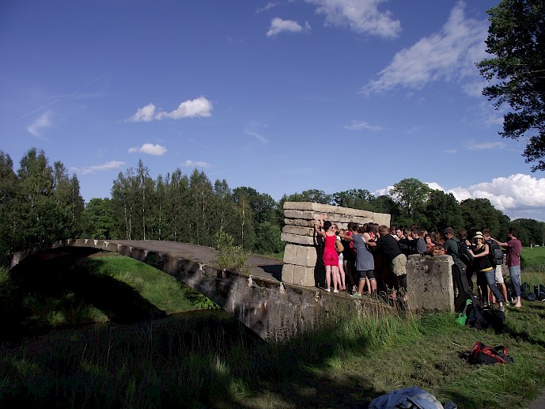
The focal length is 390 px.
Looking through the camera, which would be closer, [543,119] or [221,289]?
[221,289]

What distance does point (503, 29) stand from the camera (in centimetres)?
1605

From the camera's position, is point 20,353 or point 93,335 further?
point 93,335

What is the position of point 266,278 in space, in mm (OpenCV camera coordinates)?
(-156, 1809, 9477)

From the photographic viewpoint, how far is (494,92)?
16562 mm

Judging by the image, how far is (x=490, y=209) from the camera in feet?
183

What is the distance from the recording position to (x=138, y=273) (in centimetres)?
2700

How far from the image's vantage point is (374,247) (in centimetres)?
765

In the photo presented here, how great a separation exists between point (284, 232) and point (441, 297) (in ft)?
12.2

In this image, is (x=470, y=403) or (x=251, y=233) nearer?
(x=470, y=403)

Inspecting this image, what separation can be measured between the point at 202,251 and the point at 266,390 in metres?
12.7

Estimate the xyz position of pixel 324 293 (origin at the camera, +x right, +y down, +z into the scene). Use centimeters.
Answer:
(102, 175, 753)

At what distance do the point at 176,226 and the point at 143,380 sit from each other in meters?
36.3

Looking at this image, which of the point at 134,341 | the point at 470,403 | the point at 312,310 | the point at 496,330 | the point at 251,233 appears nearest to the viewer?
the point at 470,403

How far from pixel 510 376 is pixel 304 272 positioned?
4.96 metres

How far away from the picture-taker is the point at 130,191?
39188 mm

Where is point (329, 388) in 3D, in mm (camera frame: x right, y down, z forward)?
(554, 1784, 3746)

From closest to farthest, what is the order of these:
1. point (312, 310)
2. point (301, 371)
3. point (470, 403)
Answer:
point (470, 403) → point (301, 371) → point (312, 310)

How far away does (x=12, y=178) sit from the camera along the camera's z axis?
116 feet

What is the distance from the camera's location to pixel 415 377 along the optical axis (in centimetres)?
387

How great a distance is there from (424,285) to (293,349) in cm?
238

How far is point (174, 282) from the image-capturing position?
25969 mm

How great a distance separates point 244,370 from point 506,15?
18.0 meters
